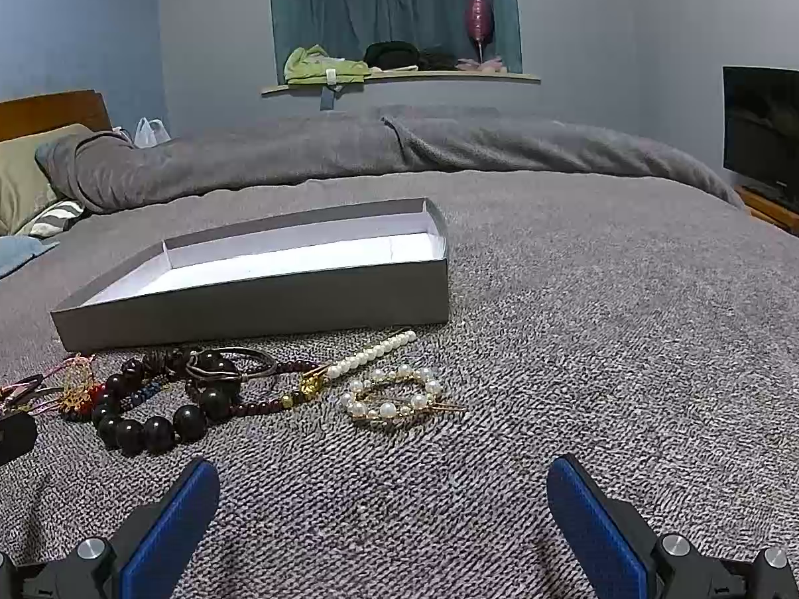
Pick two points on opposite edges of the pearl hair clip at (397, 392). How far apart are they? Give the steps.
Physical span: about 4.1 cm
Edge pixels: (340, 402), (441, 386)
Span in the image = sqrt((441 - 340)^2 + (402 - 386)^2) = 102 px
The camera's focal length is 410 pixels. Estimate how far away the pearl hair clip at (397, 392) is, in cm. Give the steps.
Distance = focal length * physical span / span in the image = 410 * 4.1 / 102 = 16.5 cm
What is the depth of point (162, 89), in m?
1.892
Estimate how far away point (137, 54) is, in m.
1.582
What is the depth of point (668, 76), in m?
1.423
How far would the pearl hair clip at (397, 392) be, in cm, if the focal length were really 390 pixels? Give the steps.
Distance = focal length * physical span / span in the image = 390 * 4.1 / 102 = 15.7 cm
